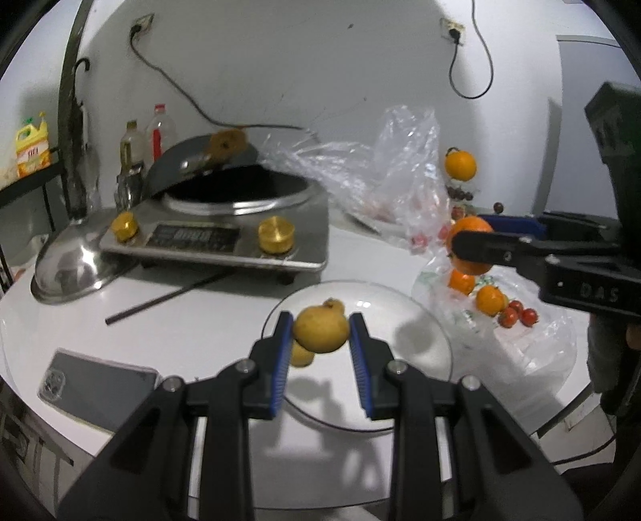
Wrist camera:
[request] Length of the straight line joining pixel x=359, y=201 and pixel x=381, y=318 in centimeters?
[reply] Somewhere around 25.5 cm.
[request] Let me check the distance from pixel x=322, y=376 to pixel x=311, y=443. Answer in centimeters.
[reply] Somewhere around 6.3 cm.
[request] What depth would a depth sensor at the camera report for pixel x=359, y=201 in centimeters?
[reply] 44.8 cm or so.
